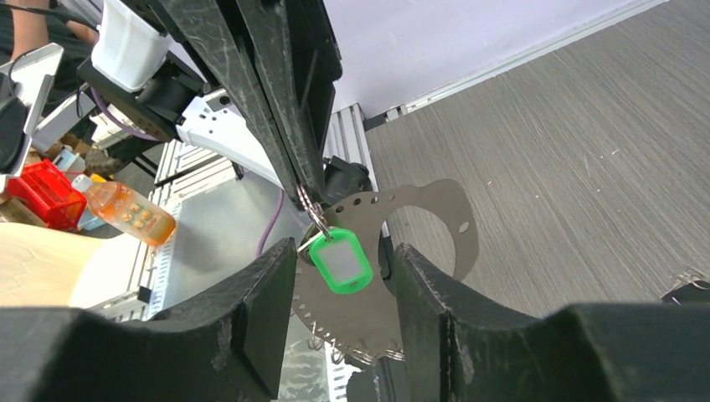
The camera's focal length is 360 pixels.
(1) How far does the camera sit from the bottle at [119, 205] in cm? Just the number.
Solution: 68.9
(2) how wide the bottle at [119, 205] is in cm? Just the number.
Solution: 7.6
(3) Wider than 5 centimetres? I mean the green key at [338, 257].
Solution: no
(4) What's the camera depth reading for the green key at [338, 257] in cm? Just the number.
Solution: 16.1
